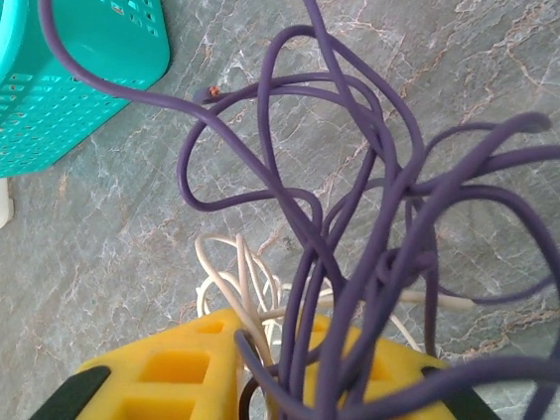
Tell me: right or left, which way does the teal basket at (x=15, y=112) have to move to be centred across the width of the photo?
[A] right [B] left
A
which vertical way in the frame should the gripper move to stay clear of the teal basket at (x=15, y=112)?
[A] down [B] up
A
